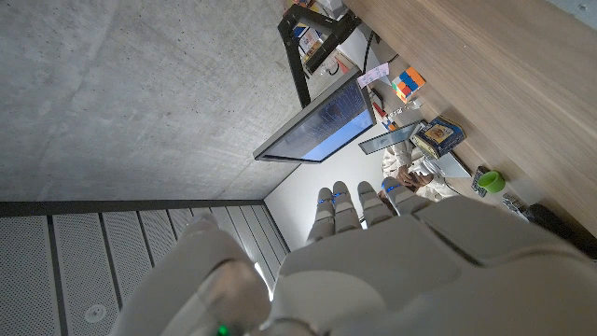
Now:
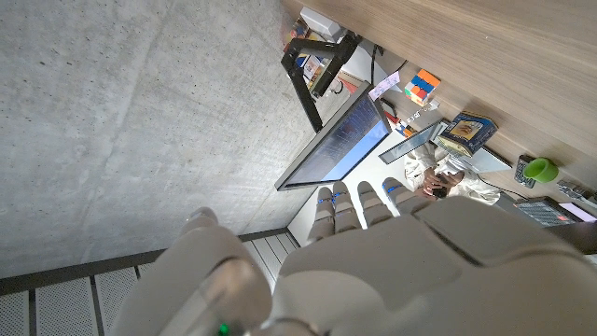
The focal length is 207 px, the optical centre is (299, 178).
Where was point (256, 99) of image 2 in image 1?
[248, 62]
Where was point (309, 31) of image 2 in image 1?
[312, 0]
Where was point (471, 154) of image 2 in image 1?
[438, 157]
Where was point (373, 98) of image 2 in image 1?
[361, 85]
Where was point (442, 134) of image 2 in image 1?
[417, 134]
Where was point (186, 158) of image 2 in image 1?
[165, 110]
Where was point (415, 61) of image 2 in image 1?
[405, 57]
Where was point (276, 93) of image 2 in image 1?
[270, 60]
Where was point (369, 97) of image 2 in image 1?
[358, 83]
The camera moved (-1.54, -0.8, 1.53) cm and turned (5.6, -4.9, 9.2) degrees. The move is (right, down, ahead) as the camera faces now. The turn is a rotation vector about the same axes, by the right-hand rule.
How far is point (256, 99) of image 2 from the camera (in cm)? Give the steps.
In image 1: (248, 62)
Lens distortion: small, but non-square pixels can throw off triangulation
Depth by eye ≈ 117.5 cm
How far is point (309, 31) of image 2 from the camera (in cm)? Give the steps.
In image 1: (312, 0)
Lens distortion: small, but non-square pixels can throw off triangulation
Depth by eye ≈ 87.3 cm
